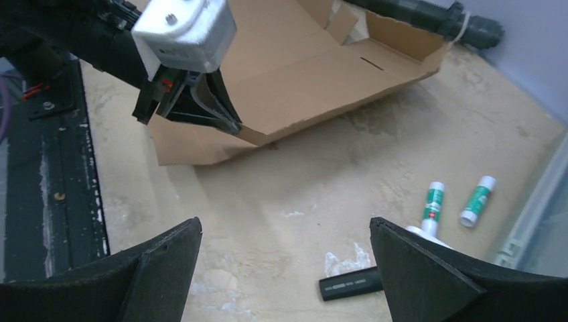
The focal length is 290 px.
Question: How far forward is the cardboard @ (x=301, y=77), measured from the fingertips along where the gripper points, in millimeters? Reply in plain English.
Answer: Projected onto the approach axis, the distance from the fingertips to the cardboard @ (x=301, y=77) comes to 360 mm.

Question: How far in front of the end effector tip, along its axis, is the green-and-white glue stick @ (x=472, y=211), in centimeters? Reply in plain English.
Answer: Looking down the gripper's axis, the fingertips are behind the green-and-white glue stick @ (x=472, y=211) by 13.1 cm.

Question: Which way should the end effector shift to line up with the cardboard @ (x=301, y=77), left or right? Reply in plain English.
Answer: Horizontally, the cardboard @ (x=301, y=77) is offset from the gripper to the right.

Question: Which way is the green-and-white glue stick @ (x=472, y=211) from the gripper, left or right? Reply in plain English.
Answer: Aligning the TCP with the green-and-white glue stick @ (x=472, y=211) requires a shift to the right.

